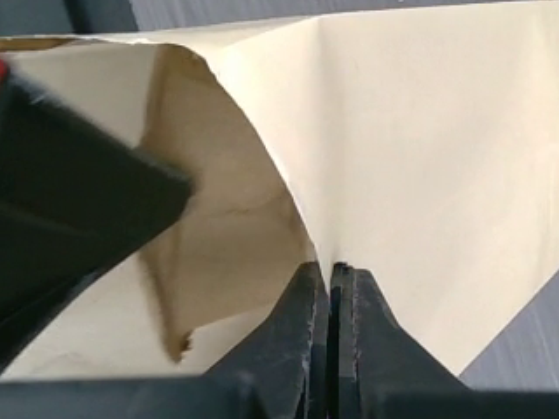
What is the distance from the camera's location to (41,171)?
0.468 ft

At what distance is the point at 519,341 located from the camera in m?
0.47

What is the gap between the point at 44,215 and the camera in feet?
0.49

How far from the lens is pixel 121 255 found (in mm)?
178

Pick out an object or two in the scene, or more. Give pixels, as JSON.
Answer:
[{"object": "bag", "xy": [455, 130]}]

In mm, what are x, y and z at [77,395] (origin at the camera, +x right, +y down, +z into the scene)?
(-10, 10, 37)

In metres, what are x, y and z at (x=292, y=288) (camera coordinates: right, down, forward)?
(0.002, 0.014, 0.121)

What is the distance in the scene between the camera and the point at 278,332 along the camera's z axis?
10.2cm

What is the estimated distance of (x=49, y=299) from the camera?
0.521 ft

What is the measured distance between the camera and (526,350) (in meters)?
0.47

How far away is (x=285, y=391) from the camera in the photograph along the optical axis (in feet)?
0.26

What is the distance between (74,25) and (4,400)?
0.47 meters
